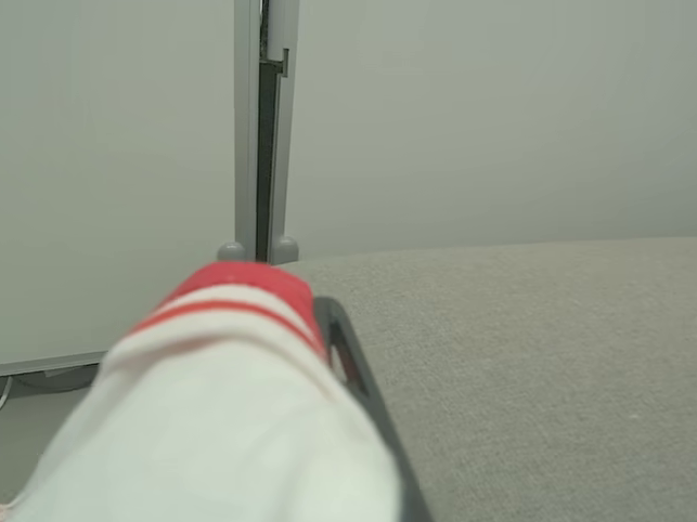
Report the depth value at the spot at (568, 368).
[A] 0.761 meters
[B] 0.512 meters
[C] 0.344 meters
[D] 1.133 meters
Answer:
[C]
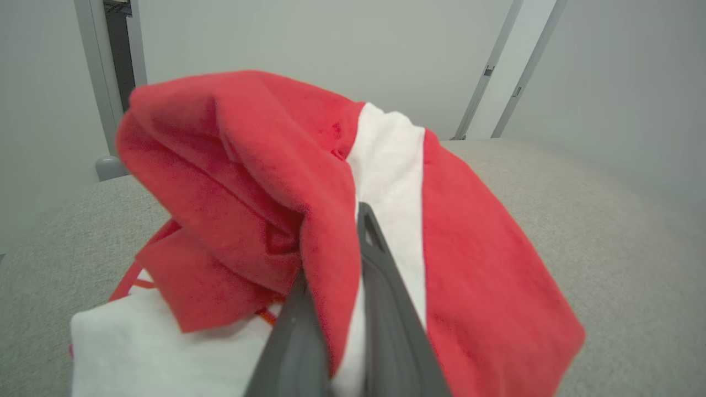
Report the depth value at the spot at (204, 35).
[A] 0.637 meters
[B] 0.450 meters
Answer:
[B]
